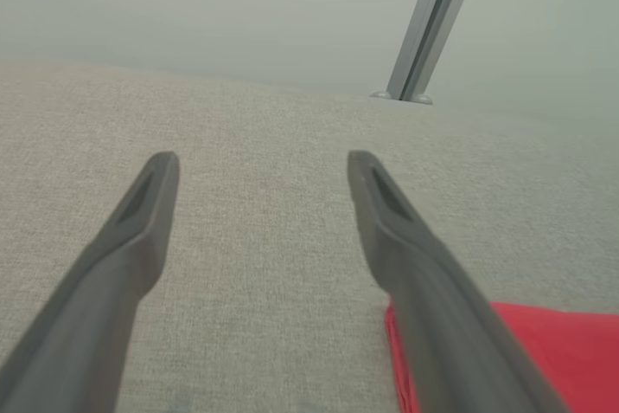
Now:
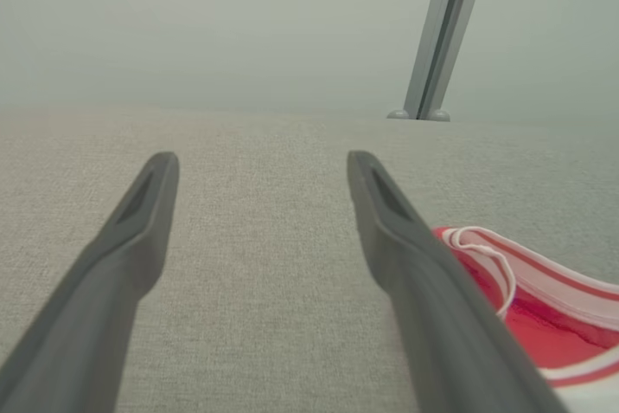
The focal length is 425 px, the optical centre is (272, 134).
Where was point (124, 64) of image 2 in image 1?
[90, 17]
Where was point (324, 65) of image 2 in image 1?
[308, 36]
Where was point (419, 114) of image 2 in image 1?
[403, 95]
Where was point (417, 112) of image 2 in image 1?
[401, 93]
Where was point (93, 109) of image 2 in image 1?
[45, 61]
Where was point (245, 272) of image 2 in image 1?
[201, 260]
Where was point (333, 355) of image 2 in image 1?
[297, 366]
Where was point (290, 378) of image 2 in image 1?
[244, 394]
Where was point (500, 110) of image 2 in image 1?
[485, 99]
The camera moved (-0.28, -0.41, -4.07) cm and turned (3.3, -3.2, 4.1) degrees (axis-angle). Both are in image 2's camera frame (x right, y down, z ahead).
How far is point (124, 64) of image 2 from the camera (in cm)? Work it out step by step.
Match in image 1: (90, 17)
Lens distortion: small
Without the rotation = (90, 17) rotated by (-3.3, 3.2, -4.1) degrees = (113, 57)
Disparity in x = 113 - 124 = -11 px
Pixels from centre = 113 - 272 = -159 px
Depth = (focal length · move right - pixels from centre · move ahead) / disparity = (425 · (-0.28) - (-159) · (-4.07)) / (-11) = (-119 - 647.13) / (-11) = -766.13 / (-11) = 69.6 cm
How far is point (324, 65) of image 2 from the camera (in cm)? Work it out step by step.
Match in image 1: (308, 36)
Lens distortion: small
Without the rotation = (308, 36) rotated by (-3.3, 3.2, -4.1) degrees = (325, 58)
Disparity in y = 58 - 65 = -7 px, too small to triangulate
Depth ≈ 70.7 cm
